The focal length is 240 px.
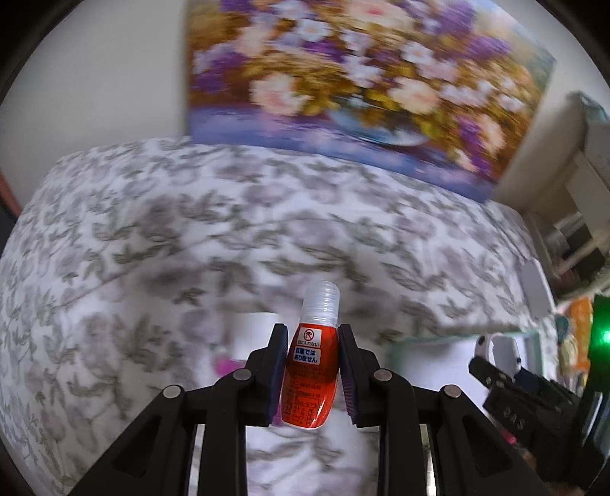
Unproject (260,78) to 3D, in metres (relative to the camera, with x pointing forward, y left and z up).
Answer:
(0.249, 0.070, 0.272)

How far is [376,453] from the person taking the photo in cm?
17.2

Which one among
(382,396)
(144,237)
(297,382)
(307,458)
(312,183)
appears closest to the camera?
(382,396)

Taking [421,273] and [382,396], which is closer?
[382,396]

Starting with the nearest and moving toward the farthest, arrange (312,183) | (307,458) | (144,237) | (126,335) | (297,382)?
(297,382) < (307,458) < (126,335) < (144,237) < (312,183)

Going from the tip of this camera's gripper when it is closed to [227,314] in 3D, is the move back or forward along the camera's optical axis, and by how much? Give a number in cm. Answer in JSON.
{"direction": "forward", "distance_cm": 8.7}

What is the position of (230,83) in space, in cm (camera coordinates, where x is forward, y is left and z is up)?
(25.2, 11.5, 27.3)

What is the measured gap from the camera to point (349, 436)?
179 millimetres

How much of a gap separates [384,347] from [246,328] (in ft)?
0.457

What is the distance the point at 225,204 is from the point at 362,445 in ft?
1.033

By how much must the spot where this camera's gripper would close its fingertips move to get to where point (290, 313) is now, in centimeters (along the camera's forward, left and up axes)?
(9.7, 1.8, -0.9)

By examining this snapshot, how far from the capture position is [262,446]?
0.165 meters

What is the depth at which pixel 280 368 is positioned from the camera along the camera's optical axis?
8.7 cm

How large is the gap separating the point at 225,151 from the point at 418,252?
0.327 meters

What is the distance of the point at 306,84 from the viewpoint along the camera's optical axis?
0.840 ft

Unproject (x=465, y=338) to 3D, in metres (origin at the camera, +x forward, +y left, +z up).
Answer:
(0.216, -0.179, -0.080)

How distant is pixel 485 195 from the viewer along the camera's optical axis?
357 millimetres

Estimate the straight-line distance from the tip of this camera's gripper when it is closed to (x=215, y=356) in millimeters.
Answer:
120

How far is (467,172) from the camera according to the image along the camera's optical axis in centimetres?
33.1

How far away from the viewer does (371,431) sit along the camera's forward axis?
183mm

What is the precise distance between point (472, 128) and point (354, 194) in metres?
0.246

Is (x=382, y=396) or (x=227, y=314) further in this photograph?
(x=227, y=314)

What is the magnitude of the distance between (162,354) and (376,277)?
0.803 ft

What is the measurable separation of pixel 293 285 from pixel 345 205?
13.7 centimetres

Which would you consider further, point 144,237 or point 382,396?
point 144,237

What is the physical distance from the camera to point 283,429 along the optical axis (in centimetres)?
17.6

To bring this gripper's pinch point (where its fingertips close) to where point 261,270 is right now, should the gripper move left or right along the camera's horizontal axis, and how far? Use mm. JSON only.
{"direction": "left", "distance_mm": 49}
